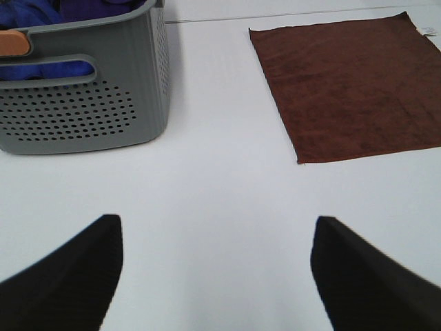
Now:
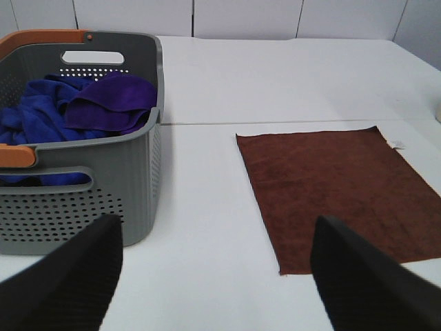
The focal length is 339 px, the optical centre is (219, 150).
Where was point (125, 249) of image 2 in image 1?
[139, 146]
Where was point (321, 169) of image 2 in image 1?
[343, 60]
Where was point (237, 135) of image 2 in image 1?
[250, 30]
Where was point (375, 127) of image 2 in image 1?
[404, 13]
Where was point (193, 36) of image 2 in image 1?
out of view
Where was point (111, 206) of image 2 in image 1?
[120, 100]
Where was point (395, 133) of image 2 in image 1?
[427, 19]
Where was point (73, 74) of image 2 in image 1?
out of view
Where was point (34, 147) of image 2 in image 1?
[26, 32]
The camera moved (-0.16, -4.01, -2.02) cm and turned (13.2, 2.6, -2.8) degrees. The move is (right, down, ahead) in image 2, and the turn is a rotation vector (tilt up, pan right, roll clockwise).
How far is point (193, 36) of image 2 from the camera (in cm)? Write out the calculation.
Same point in image 1: out of view, so can't triangulate
Depth by eye ≈ 115.5 cm
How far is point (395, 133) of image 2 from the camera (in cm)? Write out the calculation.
Same point in image 1: (427, 19)
Lens distortion: small
Corrected for the turn = (427, 19) rotated by (-13.2, -2.6, 2.8) degrees = (400, 114)
Shift in y = 114 - 133 = -19 px
Pixels from centre = 114 - 150 = -36 px
Depth = (focal length · move down - pixels from centre · move ahead) / shift = (339 · (-4.01) - (-36) · (-2.02)) / (-19) = (-1359.39 - 72.72) / (-19) = -1432.11 / (-19) = 75.4 cm
